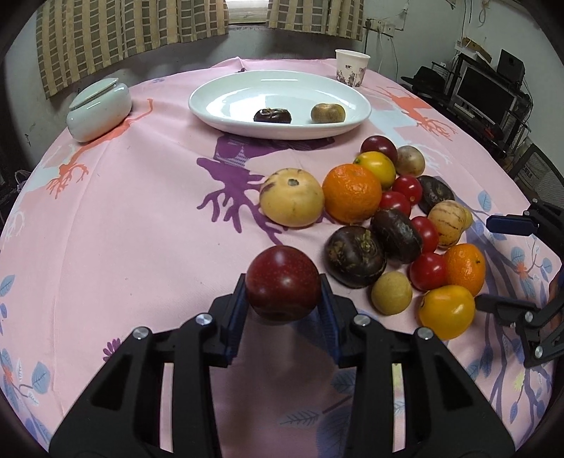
If a horizontal line swept down the image from its top edge, which would it touch first, the paper cup or the tan fruit located at 292,199?
the paper cup
Measuring in pixels up from the bottom edge of the photo, is the tan fruit located at 292,199 at a lesser height than the paper cup?
yes
If a ripple spread out evenly in all directions from the camera, which object would it pass first, the tan fruit located at 292,199 or the paper cup?
the tan fruit
With fake shallow focus locked on the nearest part of the scene, which of the tan fruit located at 292,199 or the paper cup would look softer?
the paper cup
